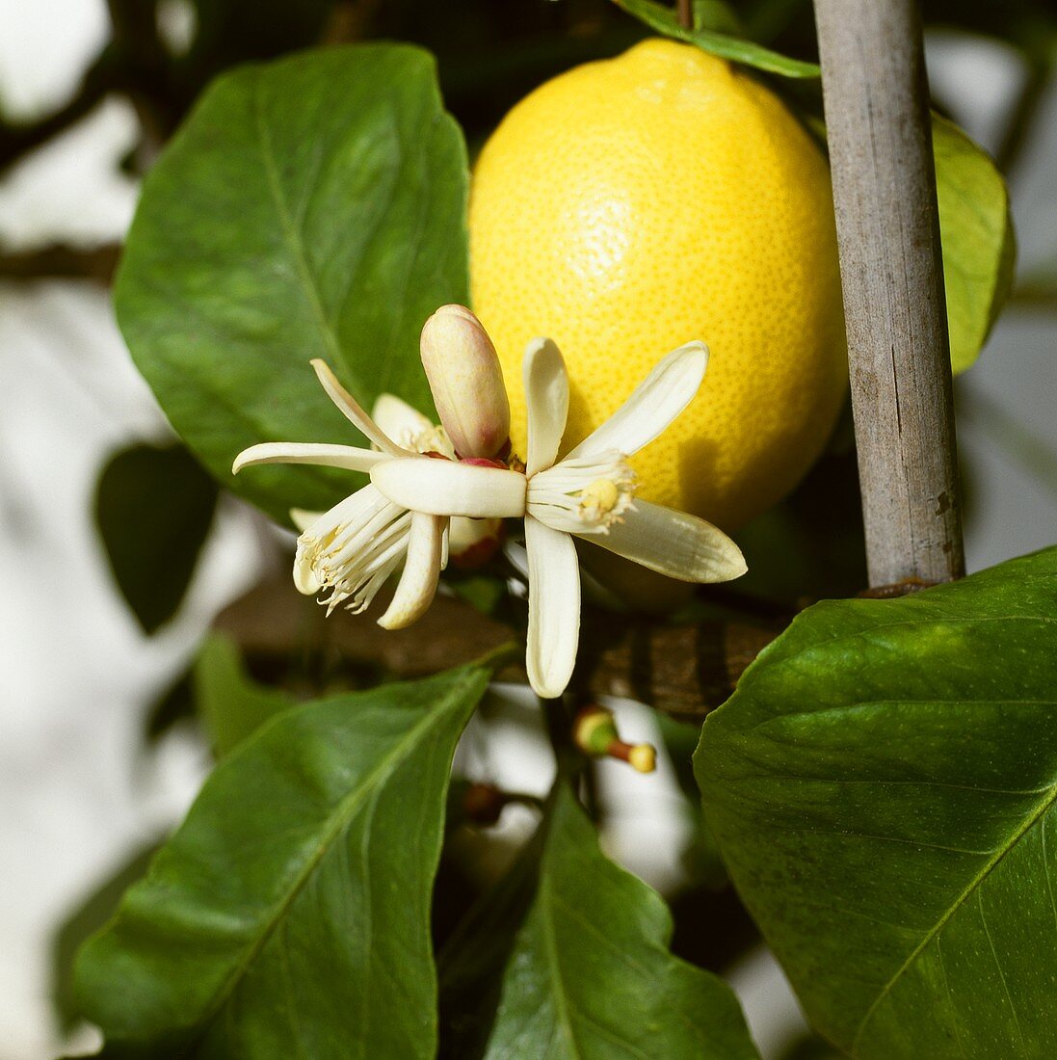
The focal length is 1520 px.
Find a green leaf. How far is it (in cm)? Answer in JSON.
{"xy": [296, 254], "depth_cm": 25.1}
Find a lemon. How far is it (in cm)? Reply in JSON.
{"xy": [669, 264], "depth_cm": 21.3}
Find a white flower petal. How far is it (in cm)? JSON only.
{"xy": [550, 608], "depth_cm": 19.6}
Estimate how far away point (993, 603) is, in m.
0.19
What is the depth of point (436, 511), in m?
0.19
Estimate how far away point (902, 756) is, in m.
0.19
